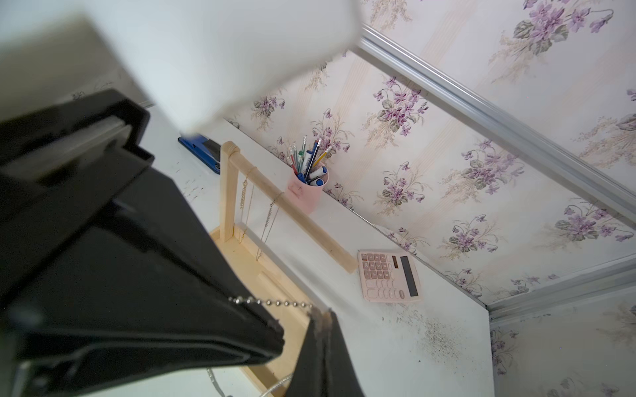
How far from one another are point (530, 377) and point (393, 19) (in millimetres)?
792

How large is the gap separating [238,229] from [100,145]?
43.0 cm

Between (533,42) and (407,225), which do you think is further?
(407,225)

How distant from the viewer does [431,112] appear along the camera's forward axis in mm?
473

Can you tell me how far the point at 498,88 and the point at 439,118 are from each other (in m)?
0.10

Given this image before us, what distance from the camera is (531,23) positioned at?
349mm

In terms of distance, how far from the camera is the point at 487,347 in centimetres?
57.0

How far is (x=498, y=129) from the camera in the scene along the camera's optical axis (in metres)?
0.40

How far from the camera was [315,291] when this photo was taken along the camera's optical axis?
19.50 inches

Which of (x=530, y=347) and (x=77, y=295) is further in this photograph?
(x=530, y=347)

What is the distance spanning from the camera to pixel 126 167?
0.07 meters

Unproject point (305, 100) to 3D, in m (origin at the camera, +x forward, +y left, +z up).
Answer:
(0.577, 0.039, 0.234)

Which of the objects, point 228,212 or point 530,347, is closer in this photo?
point 228,212

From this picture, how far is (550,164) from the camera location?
0.40m

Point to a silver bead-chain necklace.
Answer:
(272, 303)

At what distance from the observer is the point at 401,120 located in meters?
0.51

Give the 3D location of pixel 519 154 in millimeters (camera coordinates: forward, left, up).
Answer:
(446, -398, 79)

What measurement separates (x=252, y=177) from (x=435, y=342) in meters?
0.55

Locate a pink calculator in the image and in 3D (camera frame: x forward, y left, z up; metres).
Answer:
(388, 275), at (0.560, -0.171, -0.183)
